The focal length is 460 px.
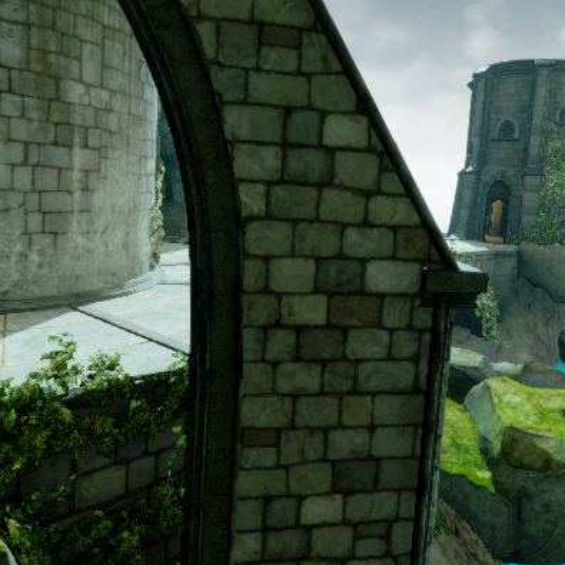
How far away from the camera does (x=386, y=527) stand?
437 centimetres

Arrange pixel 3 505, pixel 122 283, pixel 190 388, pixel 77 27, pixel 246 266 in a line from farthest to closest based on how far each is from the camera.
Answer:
pixel 122 283 → pixel 77 27 → pixel 3 505 → pixel 190 388 → pixel 246 266

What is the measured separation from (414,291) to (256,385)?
155 centimetres

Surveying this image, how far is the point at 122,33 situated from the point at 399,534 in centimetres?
935

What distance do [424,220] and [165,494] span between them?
3.84m

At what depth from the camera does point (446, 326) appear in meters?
4.08

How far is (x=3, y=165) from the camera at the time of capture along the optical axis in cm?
803

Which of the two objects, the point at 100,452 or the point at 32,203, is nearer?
the point at 100,452

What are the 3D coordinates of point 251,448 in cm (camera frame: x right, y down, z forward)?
(-23, 137, 414)

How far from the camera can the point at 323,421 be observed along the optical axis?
13.5 feet

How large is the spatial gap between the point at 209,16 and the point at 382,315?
109 inches

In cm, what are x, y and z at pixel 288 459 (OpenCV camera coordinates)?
(8, 149, 417)

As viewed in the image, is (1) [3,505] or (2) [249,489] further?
(1) [3,505]

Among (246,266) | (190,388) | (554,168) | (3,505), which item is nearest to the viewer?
(246,266)

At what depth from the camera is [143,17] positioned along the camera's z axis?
347 centimetres

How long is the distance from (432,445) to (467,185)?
77.1ft

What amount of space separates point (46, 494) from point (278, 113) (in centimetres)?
439

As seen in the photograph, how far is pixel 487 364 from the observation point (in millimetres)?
12789

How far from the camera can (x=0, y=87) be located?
7749mm

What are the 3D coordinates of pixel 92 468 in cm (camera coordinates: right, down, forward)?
(-193, 189, 535)

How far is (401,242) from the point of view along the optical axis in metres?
3.80

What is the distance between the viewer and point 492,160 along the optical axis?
77.4 feet

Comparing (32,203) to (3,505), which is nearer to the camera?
(3,505)
